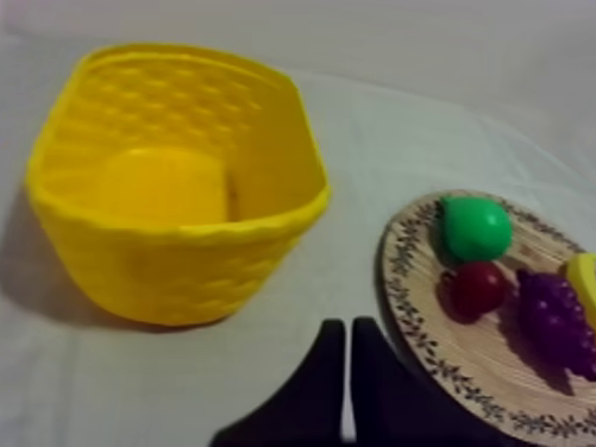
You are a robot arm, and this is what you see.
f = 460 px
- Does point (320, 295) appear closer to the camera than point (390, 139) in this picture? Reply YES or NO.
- YES
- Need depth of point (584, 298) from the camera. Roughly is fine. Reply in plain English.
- Approximately 41 cm.
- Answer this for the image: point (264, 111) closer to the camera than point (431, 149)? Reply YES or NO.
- YES
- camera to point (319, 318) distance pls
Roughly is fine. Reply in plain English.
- 36 cm or so.
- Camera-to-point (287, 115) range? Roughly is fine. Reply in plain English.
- 38 cm from the camera.
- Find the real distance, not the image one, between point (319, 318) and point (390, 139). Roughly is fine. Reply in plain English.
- The distance is about 32 cm.
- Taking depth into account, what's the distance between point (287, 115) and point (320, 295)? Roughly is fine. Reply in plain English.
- About 15 cm, straight-line.
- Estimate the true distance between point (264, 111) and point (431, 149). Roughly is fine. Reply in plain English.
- That's roughly 28 cm.
